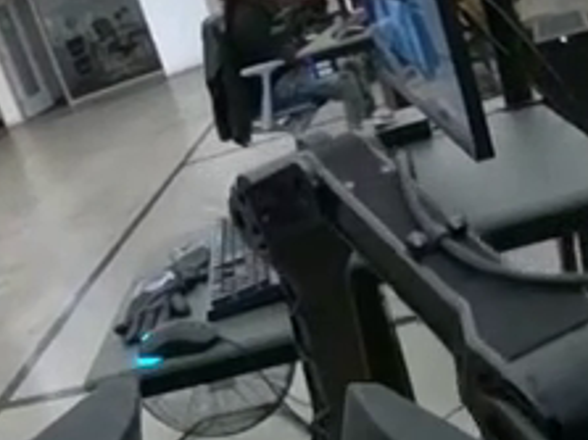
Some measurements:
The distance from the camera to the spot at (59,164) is 613.4 centimetres.
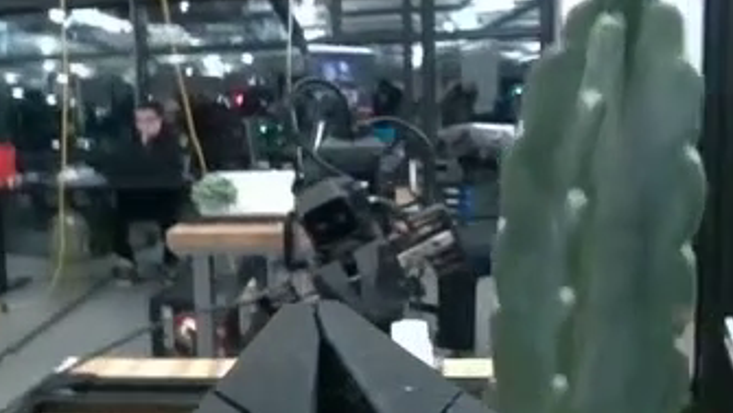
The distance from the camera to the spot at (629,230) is 24.3 centimetres.
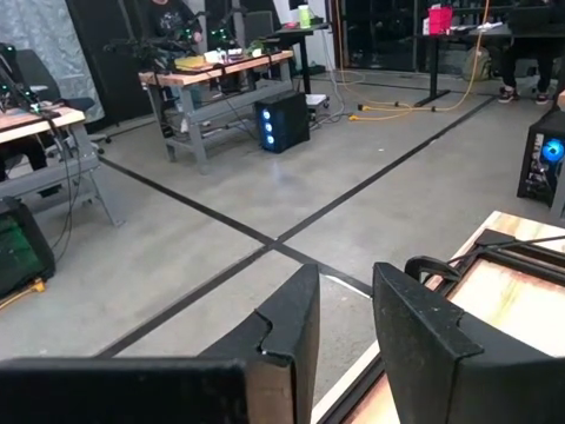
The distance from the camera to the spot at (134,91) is 545.8 centimetres.
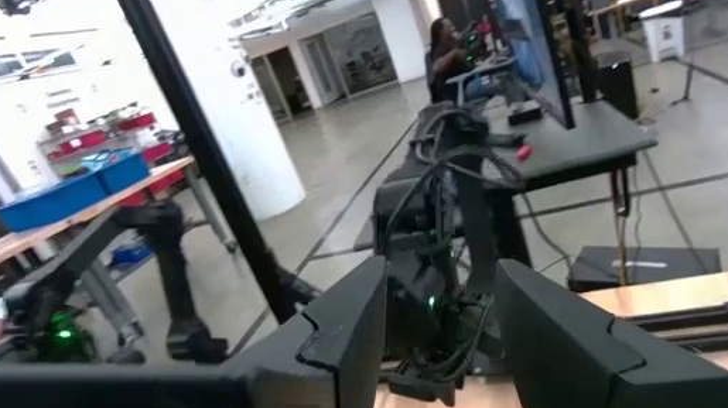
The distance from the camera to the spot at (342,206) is 458.8 centimetres.
